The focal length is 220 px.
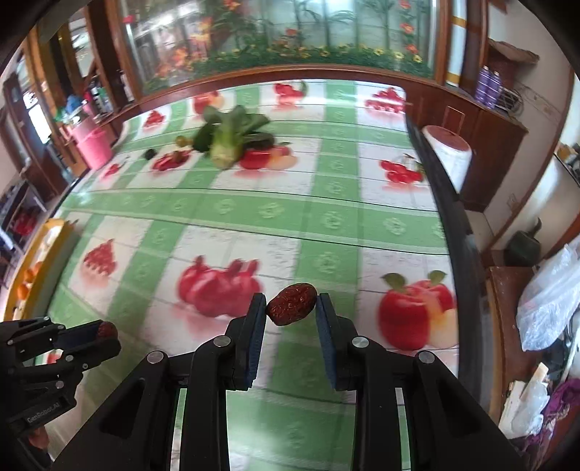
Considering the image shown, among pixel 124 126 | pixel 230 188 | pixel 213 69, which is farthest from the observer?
pixel 213 69

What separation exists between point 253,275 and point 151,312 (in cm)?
11.2

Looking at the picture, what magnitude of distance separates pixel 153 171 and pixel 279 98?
0.28m

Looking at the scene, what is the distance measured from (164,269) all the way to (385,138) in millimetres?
376

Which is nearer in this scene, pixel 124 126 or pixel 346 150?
pixel 346 150

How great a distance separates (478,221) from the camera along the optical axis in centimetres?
106.9

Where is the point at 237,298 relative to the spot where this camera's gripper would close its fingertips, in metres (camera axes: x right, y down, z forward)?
(-0.045, 0.013, 0.058)

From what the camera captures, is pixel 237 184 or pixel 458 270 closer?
pixel 458 270

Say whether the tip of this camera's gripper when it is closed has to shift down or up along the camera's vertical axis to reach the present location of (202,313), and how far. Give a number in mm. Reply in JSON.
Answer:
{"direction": "down", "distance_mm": 27}

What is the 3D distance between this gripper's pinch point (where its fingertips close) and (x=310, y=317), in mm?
52

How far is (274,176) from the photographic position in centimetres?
28.1

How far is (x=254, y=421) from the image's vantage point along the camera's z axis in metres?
0.12

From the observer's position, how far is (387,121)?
34.1 centimetres

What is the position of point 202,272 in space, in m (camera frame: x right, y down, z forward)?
(-0.083, 0.030, 0.205)

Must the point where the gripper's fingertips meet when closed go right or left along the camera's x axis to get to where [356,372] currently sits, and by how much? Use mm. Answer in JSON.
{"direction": "right", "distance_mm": 23}

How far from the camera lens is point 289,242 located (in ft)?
0.71

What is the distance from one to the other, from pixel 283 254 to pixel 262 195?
0.09 m

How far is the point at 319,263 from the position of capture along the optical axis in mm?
201

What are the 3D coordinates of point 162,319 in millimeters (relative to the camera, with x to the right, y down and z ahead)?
(-119, 73, 178)

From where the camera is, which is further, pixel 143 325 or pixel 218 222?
pixel 218 222

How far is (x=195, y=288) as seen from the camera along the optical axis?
0.644 ft

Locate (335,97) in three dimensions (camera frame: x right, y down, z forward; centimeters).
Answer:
(9.1, -27.7, 35.6)

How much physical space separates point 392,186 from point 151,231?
1.015ft

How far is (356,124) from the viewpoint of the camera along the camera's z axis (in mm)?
352

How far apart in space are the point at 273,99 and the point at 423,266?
0.41 meters

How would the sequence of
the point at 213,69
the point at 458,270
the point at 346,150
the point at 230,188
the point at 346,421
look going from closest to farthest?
1. the point at 346,421
2. the point at 458,270
3. the point at 230,188
4. the point at 346,150
5. the point at 213,69

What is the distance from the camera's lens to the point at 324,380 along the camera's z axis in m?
0.14
